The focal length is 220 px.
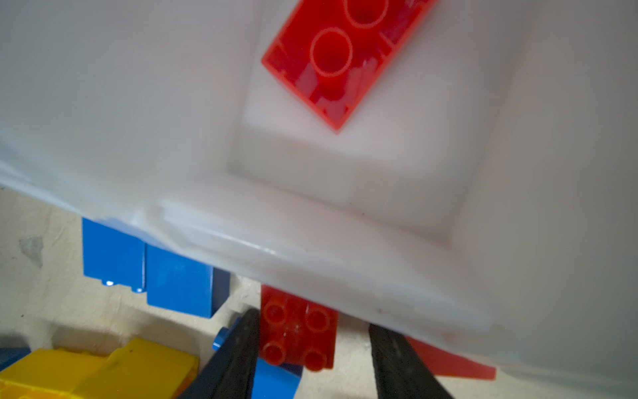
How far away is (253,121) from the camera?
0.317ft

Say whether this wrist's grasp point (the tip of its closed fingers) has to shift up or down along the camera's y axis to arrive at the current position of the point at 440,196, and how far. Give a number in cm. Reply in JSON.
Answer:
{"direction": "up", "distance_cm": 5.0}

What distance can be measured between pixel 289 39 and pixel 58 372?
7.30 inches

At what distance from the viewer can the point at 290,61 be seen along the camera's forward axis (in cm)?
7.6

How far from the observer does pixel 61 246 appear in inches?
4.93

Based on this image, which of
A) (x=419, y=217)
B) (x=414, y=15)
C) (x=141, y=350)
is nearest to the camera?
(x=414, y=15)

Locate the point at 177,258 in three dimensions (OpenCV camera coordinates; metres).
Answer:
(-0.062, 0.026, 0.101)

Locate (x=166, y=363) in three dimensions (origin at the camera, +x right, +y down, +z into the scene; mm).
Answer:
(-77, 81, 116)

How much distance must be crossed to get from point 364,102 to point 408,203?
44 mm

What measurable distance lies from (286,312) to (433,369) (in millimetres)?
65

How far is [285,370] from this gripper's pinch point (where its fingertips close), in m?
0.028

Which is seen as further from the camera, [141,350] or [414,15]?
[141,350]

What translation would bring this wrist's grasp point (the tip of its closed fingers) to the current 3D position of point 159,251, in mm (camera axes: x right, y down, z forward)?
(-70, -27, 8)

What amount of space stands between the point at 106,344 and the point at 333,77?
18.2 centimetres

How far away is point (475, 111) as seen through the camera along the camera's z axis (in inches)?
3.46

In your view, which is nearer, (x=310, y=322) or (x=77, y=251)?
(x=310, y=322)

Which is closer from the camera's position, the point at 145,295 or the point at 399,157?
the point at 399,157

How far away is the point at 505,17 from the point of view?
81mm

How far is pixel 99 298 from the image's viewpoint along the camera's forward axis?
12.7 cm

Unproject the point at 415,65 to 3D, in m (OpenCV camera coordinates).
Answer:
(0.038, -0.047, 0.087)

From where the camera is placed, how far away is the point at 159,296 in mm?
104

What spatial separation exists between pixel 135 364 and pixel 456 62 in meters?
0.194

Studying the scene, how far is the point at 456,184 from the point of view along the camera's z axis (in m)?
0.093

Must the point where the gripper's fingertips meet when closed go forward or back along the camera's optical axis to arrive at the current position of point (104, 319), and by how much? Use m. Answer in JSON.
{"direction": "forward", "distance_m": 0.034}

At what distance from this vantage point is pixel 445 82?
0.087 metres

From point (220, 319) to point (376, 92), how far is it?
12.9 cm

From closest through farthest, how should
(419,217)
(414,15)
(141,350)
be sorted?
1. (414,15)
2. (419,217)
3. (141,350)
